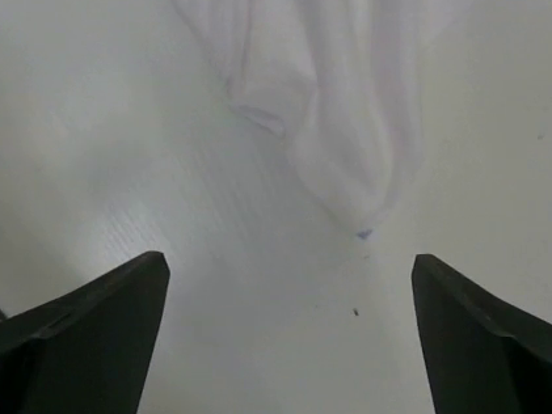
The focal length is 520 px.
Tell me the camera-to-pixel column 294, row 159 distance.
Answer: around 10.7 in
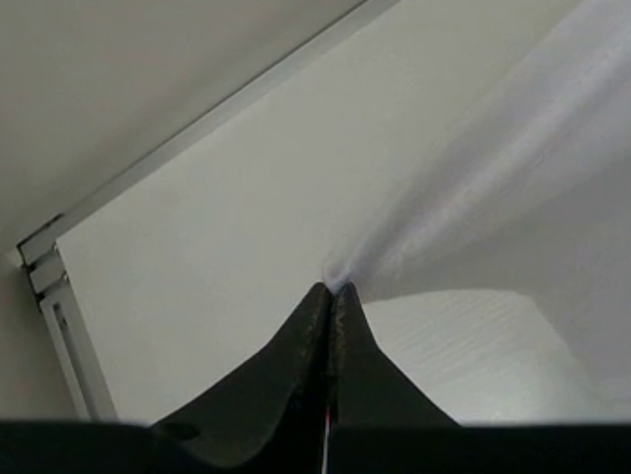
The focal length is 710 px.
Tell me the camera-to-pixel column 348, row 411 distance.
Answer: around 3.3 in
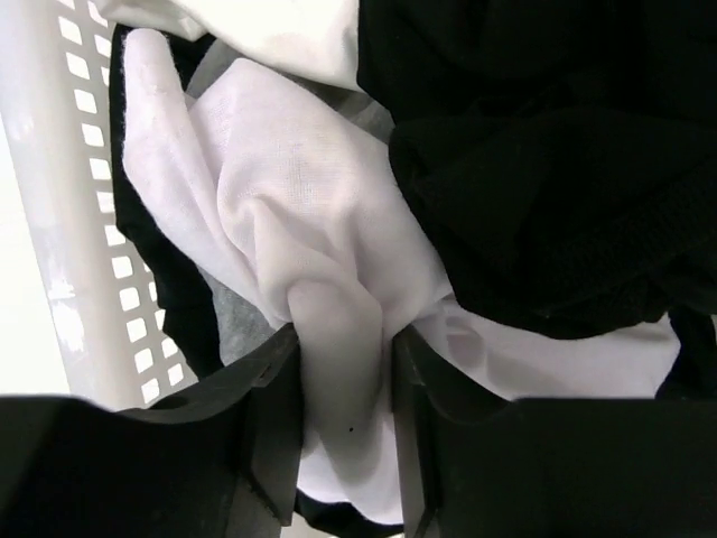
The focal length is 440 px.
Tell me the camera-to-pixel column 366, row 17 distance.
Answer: around 4.6 in
